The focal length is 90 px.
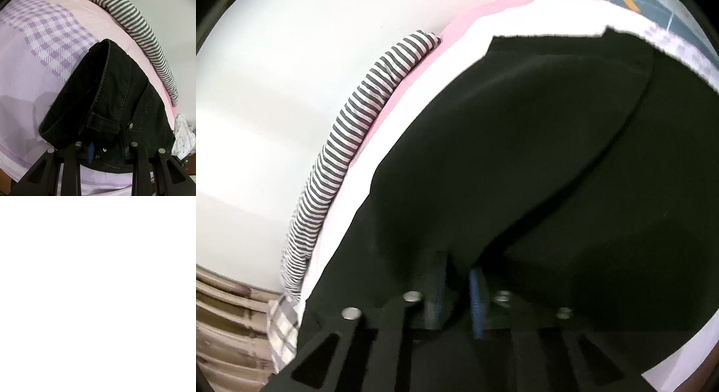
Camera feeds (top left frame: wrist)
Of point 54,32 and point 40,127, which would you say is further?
point 54,32

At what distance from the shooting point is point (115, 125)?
0.09m

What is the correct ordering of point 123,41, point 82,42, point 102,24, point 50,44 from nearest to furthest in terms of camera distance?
point 50,44 < point 82,42 < point 102,24 < point 123,41

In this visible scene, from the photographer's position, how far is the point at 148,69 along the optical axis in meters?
0.33

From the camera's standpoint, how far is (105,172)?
0.12 metres

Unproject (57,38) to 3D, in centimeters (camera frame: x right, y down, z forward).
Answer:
(-7.3, -10.5, 12.6)

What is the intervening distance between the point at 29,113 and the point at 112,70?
110 mm

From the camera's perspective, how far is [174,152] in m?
0.63

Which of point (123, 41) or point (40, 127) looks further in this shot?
point (123, 41)

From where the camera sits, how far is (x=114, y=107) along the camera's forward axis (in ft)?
0.31

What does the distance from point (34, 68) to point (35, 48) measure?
0.113ft

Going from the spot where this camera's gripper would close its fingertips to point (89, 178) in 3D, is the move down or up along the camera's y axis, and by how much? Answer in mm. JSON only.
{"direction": "down", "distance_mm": 87}

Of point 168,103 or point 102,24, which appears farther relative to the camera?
point 168,103

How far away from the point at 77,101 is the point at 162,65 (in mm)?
442

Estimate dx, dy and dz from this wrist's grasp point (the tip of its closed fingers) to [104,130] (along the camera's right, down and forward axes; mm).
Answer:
(-5, -7, -40)

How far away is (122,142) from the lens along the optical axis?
3.15 inches

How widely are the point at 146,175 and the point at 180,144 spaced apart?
1.23m

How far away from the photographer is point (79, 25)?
0.16 m

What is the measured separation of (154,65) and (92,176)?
48.9 centimetres

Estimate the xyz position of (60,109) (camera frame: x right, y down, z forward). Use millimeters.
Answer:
(-49, 14, 113)

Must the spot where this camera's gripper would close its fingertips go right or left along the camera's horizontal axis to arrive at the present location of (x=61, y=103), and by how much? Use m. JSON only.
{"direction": "left", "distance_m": 0.059}

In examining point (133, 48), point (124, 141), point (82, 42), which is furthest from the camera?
point (133, 48)

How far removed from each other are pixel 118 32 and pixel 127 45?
0.178 feet

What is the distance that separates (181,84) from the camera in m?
0.51

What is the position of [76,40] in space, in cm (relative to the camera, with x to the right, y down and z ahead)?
(-4.3, -11.0, 14.9)

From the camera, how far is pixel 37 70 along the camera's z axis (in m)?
0.10

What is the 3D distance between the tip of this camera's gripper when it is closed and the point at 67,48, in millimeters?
141
